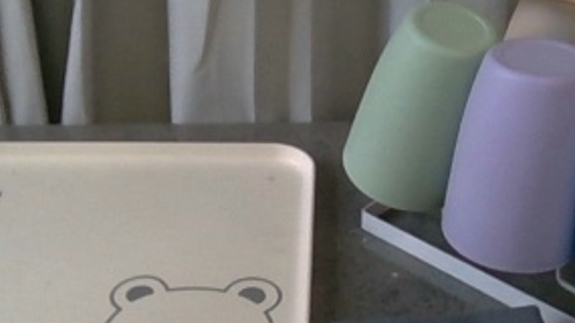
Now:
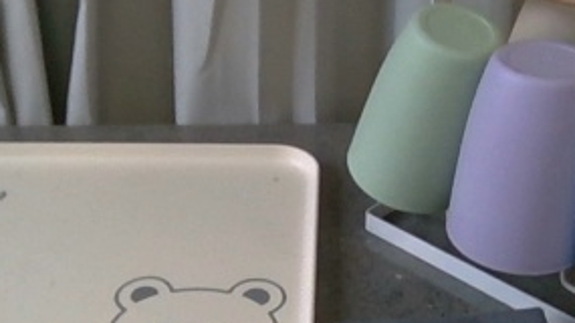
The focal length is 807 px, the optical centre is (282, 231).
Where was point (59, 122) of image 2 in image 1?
[54, 121]
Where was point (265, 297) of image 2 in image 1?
[260, 296]
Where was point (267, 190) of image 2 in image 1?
[262, 189]
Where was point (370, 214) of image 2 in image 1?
[365, 213]
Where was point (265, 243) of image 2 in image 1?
[261, 242]
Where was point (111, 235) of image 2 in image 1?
[107, 234]
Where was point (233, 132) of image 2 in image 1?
[228, 131]
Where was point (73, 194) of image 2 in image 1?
[69, 194]
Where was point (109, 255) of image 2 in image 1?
[105, 254]
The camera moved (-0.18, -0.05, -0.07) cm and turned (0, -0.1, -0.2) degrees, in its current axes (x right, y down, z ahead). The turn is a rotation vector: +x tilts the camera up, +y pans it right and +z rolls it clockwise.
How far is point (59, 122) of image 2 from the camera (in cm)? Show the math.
Same point in image 1: (54, 121)
Lens distortion: small
With the camera's turn undone = (54, 121) rotated by (0, 0.1, 0.2) degrees = (56, 120)
Disparity in x = 56 - 59 = -3 px, too small to triangulate
Depth ≈ 71.1 cm
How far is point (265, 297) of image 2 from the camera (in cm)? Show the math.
Same point in image 1: (260, 296)
Lens distortion: small
With the camera's turn undone = (260, 296) rotated by (0, 0.1, 0.2) degrees = (261, 296)
Disparity in x = 261 - 265 = -4 px, too small to triangulate
Depth ≈ 49.0 cm
